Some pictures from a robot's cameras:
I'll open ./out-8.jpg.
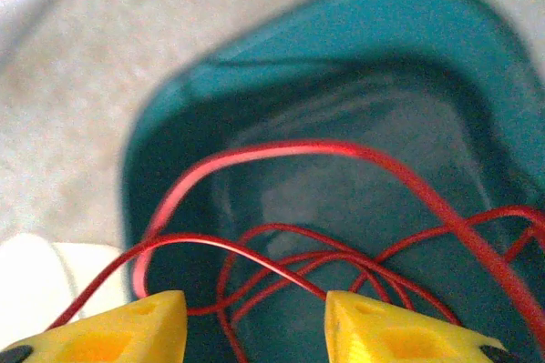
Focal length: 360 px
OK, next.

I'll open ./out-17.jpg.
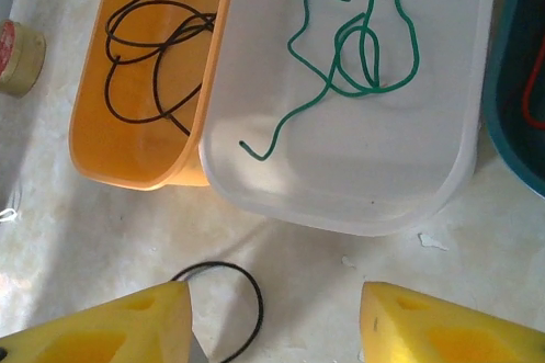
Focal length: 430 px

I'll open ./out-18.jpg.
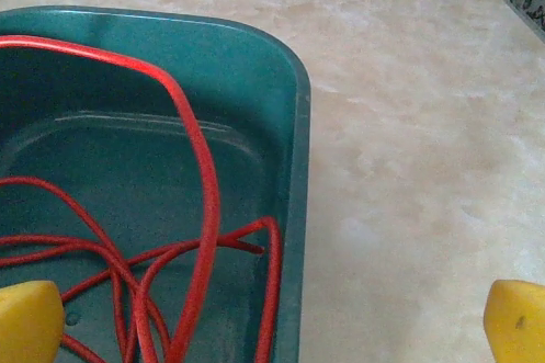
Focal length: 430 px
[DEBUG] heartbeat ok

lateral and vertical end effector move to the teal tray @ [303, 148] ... Right by 1.0 centimeters / up by 0.6 centimeters
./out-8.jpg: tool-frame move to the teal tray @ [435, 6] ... Right by 5.8 centimeters / up by 7.1 centimeters / forward by 5.8 centimeters
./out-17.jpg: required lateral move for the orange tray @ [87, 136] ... Left
